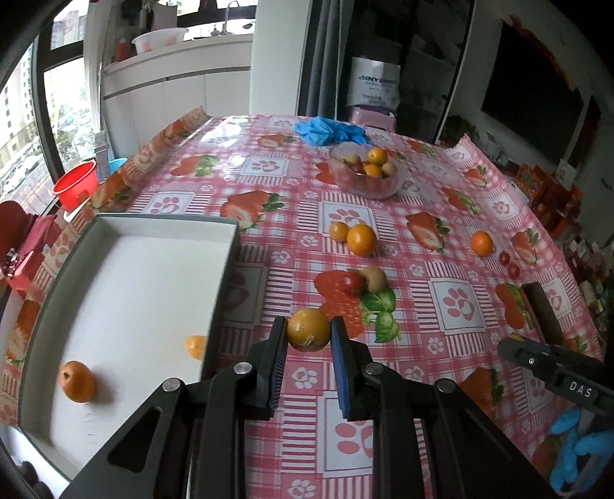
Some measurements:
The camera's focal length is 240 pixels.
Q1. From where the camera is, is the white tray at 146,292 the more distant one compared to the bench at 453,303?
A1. no

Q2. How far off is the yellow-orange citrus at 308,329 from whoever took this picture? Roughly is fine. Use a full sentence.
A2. The z-distance from the camera to the yellow-orange citrus at 308,329 is 4 in.

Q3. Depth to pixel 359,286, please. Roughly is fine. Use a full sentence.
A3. Along the camera's viewing axis, pixel 359,286 is 8 in out.

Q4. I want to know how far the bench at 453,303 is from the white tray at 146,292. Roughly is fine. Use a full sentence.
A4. A straight line from the bench at 453,303 to the white tray at 146,292 would be 13 in long.

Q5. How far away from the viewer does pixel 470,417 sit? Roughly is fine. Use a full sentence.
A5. Relative to the camera, pixel 470,417 sits at a depth of 2 in.

